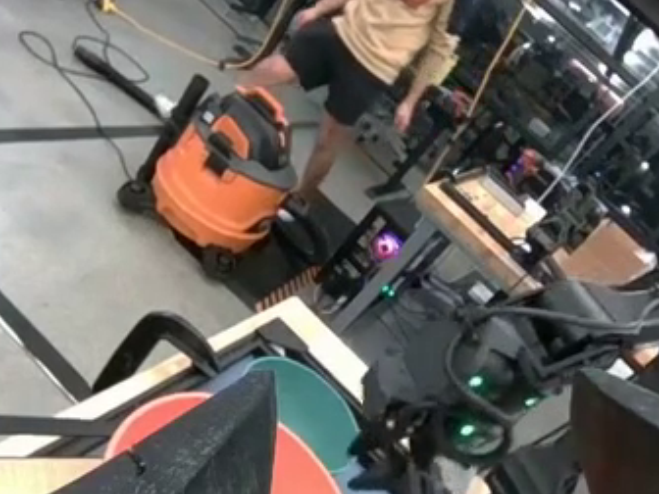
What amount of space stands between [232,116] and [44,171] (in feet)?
2.10

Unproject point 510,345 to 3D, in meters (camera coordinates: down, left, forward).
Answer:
(0.076, -0.139, 0.475)

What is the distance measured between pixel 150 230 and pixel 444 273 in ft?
4.85

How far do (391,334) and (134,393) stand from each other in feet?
5.84

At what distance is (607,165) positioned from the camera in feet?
12.08

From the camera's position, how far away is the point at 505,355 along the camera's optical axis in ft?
1.55

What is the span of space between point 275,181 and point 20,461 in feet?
6.12

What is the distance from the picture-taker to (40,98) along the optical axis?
2.47 m

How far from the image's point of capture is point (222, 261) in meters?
2.27

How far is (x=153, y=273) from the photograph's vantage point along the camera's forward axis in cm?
208.9

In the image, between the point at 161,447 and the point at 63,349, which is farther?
the point at 63,349

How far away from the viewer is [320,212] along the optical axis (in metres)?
2.92

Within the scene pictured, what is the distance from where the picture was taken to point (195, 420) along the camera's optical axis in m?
0.08

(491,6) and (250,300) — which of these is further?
(491,6)

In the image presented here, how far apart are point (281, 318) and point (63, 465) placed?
0.52m

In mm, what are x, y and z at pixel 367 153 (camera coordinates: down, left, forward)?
(-637, -271, 4434)

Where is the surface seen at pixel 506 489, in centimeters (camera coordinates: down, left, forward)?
(27.8, -20.4, 70.1)

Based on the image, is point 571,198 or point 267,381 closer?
point 267,381

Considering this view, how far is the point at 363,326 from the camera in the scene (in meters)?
2.26

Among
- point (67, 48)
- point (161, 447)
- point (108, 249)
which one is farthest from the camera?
point (67, 48)

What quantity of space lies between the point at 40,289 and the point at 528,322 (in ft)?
5.09

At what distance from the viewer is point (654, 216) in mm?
3622

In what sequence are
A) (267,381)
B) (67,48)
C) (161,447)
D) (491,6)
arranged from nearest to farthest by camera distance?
(161,447), (267,381), (67,48), (491,6)
